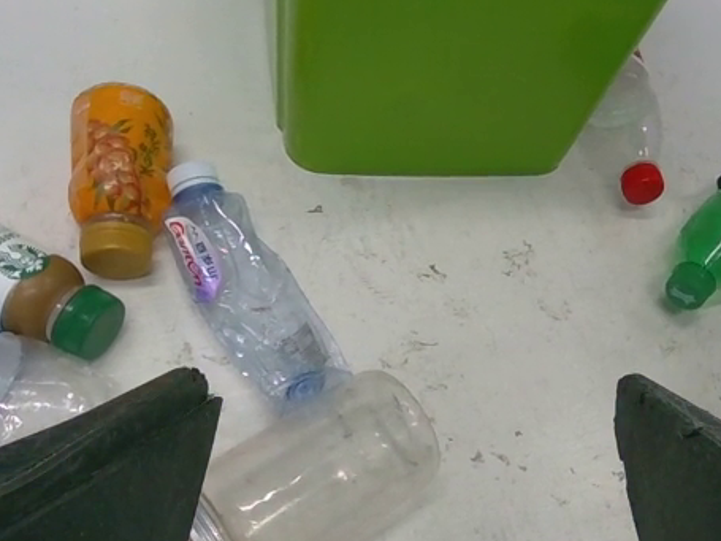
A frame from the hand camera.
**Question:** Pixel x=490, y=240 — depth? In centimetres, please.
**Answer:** Around 51.0 cm.

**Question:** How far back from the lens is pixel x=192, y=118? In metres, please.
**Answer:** Around 0.533 m.

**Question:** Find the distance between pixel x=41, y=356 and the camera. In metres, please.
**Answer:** Around 0.380 m.

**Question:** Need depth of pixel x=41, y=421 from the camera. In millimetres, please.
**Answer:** Around 365 mm.

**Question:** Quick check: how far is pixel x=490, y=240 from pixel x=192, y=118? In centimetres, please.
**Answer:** Around 24.0 cm.

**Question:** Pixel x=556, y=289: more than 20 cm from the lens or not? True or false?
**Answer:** True.

